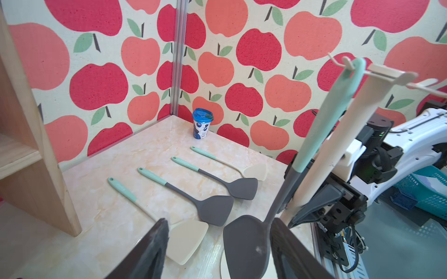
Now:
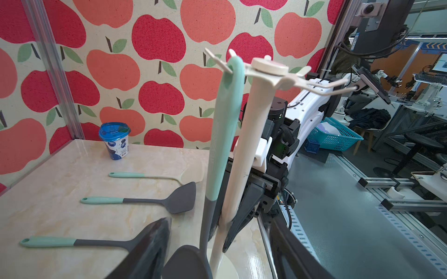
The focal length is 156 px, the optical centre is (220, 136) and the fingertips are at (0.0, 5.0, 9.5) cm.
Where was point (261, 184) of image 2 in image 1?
[340, 189]
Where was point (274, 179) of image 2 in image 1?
[356, 191]
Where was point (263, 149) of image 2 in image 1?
[354, 150]
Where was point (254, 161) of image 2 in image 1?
[341, 158]
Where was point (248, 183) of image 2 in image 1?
[326, 181]
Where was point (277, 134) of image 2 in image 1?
[369, 154]
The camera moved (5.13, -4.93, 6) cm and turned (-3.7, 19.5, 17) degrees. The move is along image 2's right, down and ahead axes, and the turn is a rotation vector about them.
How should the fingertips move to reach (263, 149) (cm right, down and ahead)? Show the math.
In image 1: (354, 150)
Lens distortion: small
With the camera's turn undone = (354, 150) rotated by (3.7, -19.5, -17) degrees = (279, 113)
Parallax in y = 113 − 149 = -36 px
Pixels from centre = 113 − 136 = -23 px
Depth = (focal length × move down − pixels from centre × move ahead) / parallax = (156 × (-4.93) − (-23) × 6) / (-36) = (-769.08 − (-138)) / (-36) = -631.08 / (-36) = 17.5 cm
Right of the camera ≈ 4.8 cm
Down from the camera ≈ 1.3 cm
Offset = (right, down, depth) − fingertips = (4.8, 1.3, 17.5) − (0.0, 5.0, 9.5) = (4.8, -3.7, 8.0) cm
Between the fingers? no
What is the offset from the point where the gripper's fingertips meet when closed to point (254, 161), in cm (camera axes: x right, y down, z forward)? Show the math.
In image 1: (341, 158)
Lens distortion: small
With the camera's turn undone = (341, 158) rotated by (3.7, -19.5, -17) degrees = (272, 122)
Parallax in y = 122 − 161 = -39 px
Pixels from centre = 122 − 136 = -14 px
Depth = (focal length × move down − pixels from centre × move ahead) / parallax = (156 × (-4.93) − (-14) × 6) / (-39) = (-769.08 − (-84)) / (-39) = -685.08 / (-39) = 17.6 cm
Right of the camera = (x − centre x) × depth / focal length = (254 − 220) × 17.6 / 156 = 3.8 cm
Down from the camera = (y − centre y) × depth / focal length = (161 − 136) × 17.6 / 156 = 2.8 cm
Offset = (right, down, depth) − fingertips = (3.8, 2.8, 17.6) − (0.0, 5.0, 9.5) = (3.8, -2.2, 8.1) cm
Between the fingers? no
